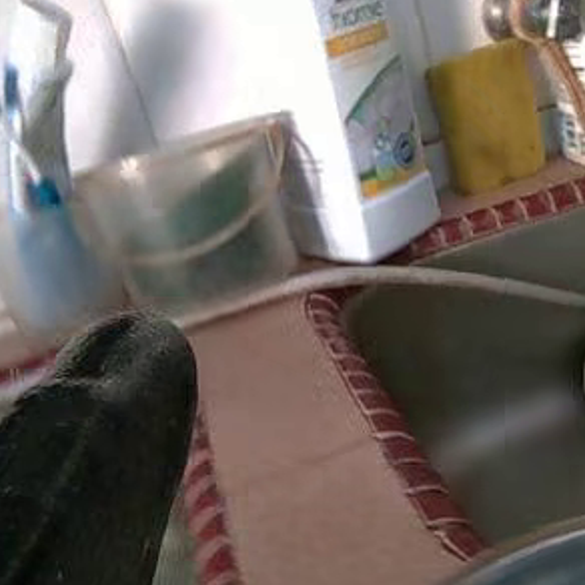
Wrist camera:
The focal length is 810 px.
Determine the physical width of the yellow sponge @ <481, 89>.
6.7cm.
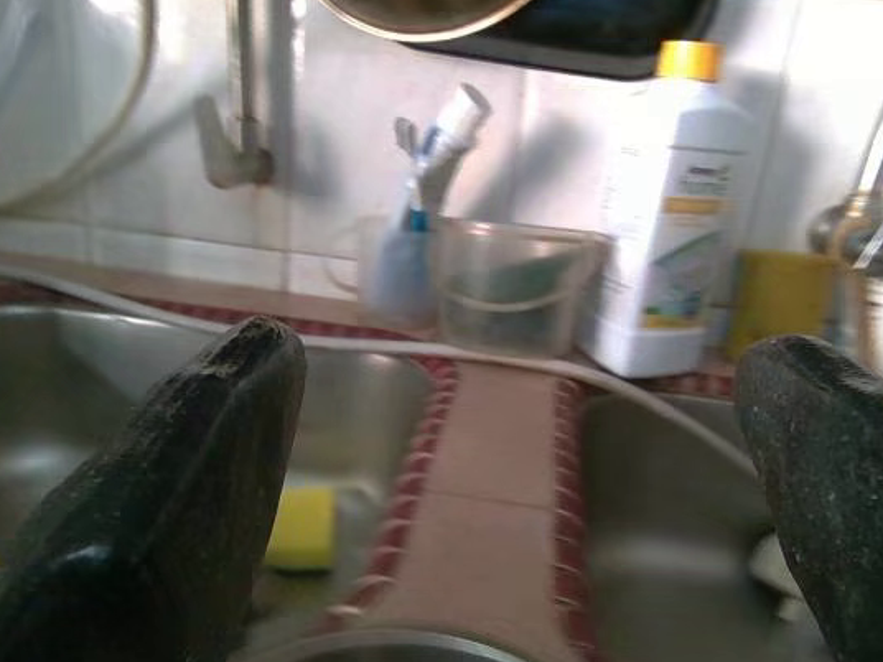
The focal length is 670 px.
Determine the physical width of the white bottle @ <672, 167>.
8.4cm.
